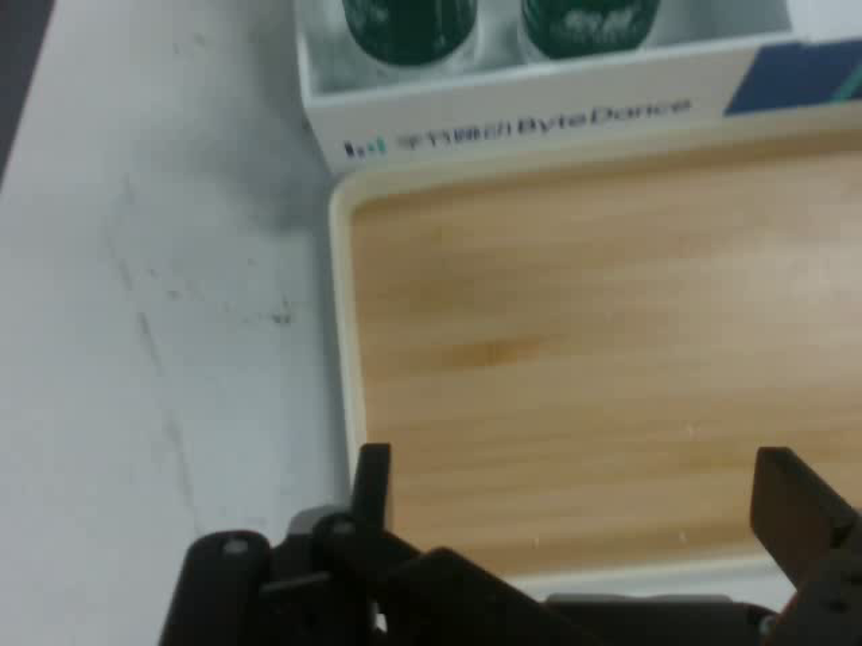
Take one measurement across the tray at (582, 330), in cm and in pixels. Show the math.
Actual size ≈ 18.8 cm
Edges: (594, 148), (628, 570)
Apparent size = √((628 − 594)² + (570 − 148)²) = 423 px
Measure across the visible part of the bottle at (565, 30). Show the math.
Actual size ≈ 5.8 cm
Edges: (519, 30), (651, 30)
Apparent size = 651 − 519 = 132 px
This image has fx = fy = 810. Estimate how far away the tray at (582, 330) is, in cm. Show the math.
Depth = focal length × actual size ÷ apparent size = 810 × 18.8 ÷ 423 = 36.0 cm
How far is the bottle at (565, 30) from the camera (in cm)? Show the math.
Depth = focal length × actual size ÷ apparent size = 810 × 5.8 ÷ 132 = 35.6 cm
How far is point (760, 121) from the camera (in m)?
0.372
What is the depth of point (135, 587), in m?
0.356
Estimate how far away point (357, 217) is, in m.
0.384
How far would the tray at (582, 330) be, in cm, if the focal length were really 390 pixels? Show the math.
Depth = focal length × actual size ÷ apparent size = 390 × 18.8 ÷ 423 = 17.3 cm
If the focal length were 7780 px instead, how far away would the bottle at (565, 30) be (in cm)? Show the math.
Depth = focal length × actual size ÷ apparent size = 7780 × 5.8 ÷ 132 = 341.8 cm
